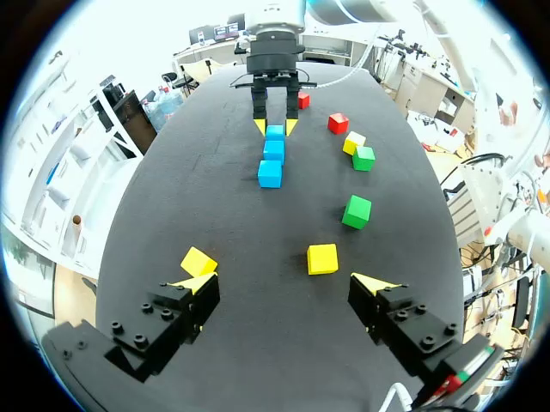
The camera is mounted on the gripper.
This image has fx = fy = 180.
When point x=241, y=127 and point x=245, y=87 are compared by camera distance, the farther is point x=245, y=87.
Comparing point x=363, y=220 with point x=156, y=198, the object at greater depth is point x=156, y=198.
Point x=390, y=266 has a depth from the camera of 208 mm.
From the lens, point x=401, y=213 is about 246 mm away.
